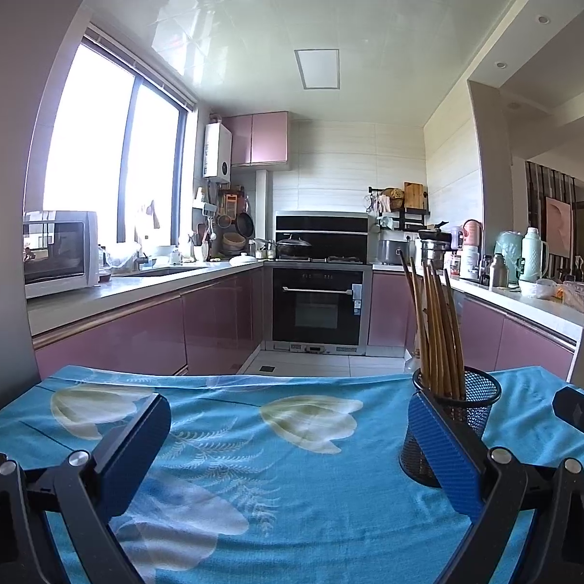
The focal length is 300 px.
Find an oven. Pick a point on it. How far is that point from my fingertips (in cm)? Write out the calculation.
Where the fingertips would meet: at (288, 388), depth ≈ 13.1 cm
Oven: at (319, 307), depth ≈ 251.0 cm
Forward = object depth − fingertip depth = 251.0 − 13.1 = 237.9 cm
Right of the fingertips ≈ 26.1 cm
Down from the fingertips ≈ -6.2 cm
Distance = √(forward² + right² + down²) = √(237.9² + 26.1² + (-6.2)²) = 239.4 cm
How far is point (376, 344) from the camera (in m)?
2.492
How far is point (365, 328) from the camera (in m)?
2.473
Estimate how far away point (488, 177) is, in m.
1.446
